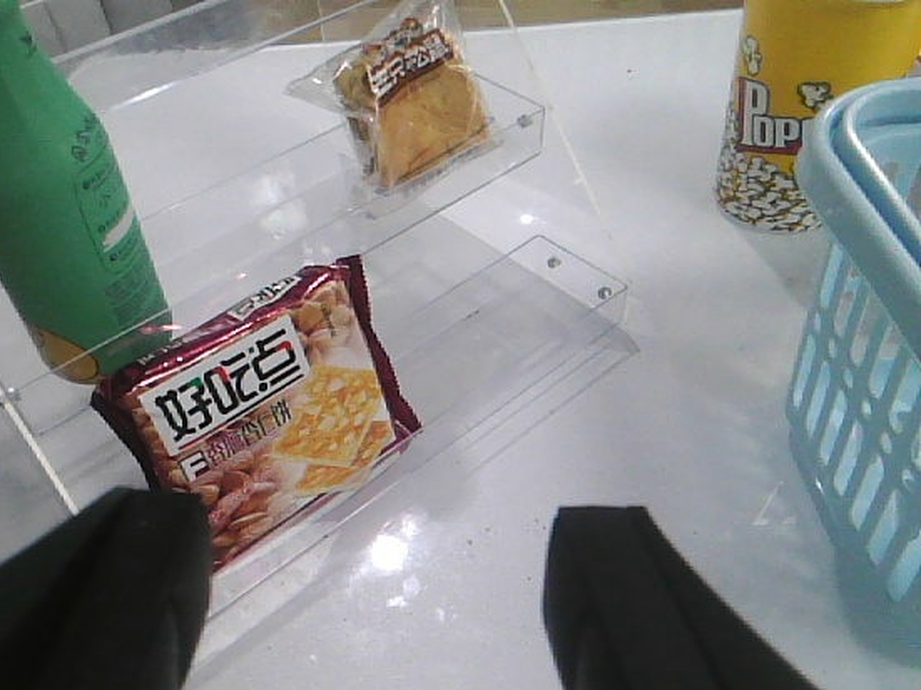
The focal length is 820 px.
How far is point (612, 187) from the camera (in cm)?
64.5
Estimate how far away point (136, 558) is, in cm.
9.7
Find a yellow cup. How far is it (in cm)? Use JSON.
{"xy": [808, 50], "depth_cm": 49.0}
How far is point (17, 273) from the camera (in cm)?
34.9
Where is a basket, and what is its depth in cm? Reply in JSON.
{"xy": [856, 385], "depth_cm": 36.8}
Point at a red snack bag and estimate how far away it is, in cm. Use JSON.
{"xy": [264, 413], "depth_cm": 39.5}
